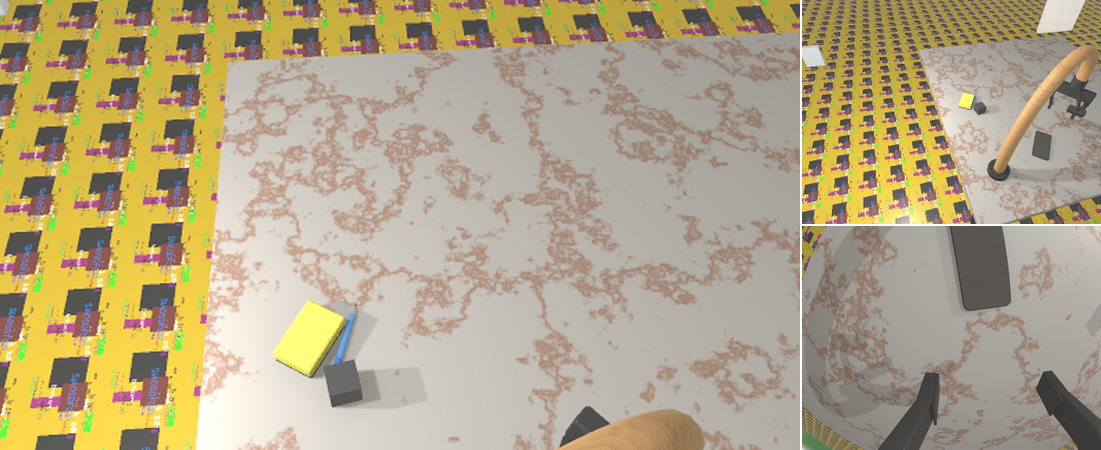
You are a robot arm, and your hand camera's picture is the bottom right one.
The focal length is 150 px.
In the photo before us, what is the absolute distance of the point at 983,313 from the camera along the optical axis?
22.6 cm

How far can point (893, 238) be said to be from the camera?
176 millimetres

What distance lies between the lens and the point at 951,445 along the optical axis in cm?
39.6

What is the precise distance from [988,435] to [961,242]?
46.2 cm

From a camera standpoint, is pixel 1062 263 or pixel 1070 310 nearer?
pixel 1062 263

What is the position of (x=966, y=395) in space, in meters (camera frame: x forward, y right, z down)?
(0.296, 0.030, 0.118)

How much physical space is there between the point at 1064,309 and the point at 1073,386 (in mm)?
236

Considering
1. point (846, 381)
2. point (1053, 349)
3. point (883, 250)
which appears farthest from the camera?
point (846, 381)

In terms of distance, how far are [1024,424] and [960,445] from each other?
20.4cm

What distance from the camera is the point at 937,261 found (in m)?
0.19

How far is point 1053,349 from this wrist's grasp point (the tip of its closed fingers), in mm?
215

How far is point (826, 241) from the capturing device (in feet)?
0.54

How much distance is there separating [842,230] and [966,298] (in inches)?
9.33

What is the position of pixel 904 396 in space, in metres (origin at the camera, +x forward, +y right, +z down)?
(0.299, -0.099, 0.126)

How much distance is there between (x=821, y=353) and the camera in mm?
255

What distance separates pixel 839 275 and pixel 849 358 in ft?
0.53

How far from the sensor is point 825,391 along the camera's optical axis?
30.6 centimetres

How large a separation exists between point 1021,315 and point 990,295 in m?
0.07

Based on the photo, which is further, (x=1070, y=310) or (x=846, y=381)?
(x=846, y=381)

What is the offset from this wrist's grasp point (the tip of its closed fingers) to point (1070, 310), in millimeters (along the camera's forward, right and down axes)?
(101, 186, -89)

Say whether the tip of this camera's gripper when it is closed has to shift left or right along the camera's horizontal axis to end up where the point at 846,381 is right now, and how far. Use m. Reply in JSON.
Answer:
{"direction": "left", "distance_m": 0.275}

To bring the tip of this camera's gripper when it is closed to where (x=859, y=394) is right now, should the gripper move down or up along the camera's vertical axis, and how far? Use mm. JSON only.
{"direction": "down", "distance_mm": 98}

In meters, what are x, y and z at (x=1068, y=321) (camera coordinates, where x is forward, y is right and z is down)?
(0.230, 0.222, -0.032)

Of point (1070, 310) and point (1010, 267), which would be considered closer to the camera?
point (1010, 267)

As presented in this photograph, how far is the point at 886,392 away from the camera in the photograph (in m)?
0.29

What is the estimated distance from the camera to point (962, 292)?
20.5 cm

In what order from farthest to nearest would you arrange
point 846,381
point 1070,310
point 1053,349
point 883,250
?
1. point 846,381
2. point 1053,349
3. point 1070,310
4. point 883,250
